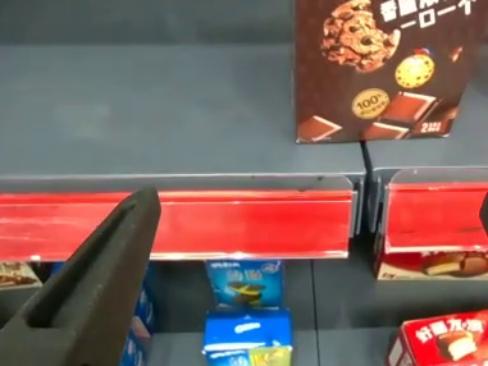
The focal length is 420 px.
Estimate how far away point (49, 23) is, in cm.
32.8
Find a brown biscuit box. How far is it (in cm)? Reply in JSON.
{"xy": [388, 36], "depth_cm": 19.5}
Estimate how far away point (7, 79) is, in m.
0.279
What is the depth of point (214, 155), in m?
0.233
